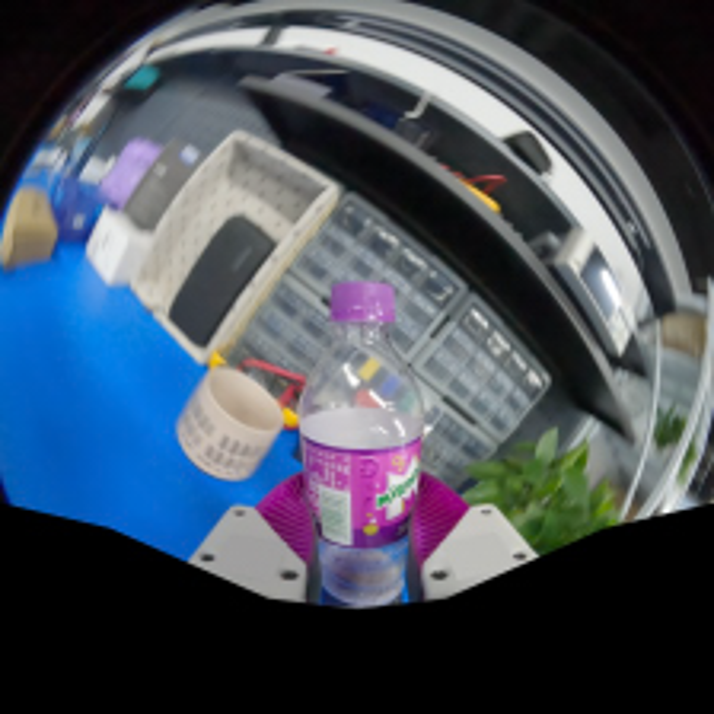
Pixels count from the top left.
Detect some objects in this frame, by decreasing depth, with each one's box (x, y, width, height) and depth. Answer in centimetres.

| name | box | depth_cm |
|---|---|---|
| clear plastic organizer box | [418, 376, 79, 112] | 52.4 |
| clear plastic organizer box | [414, 293, 137, 150] | 49.1 |
| clear plastic organizer box | [223, 274, 105, 102] | 48.8 |
| clear plastic organizer box | [290, 194, 175, 166] | 45.5 |
| white storage basket | [131, 131, 207, 232] | 42.6 |
| green potted plant | [465, 430, 153, 125] | 35.8 |
| beige cup | [178, 367, 106, 114] | 22.2 |

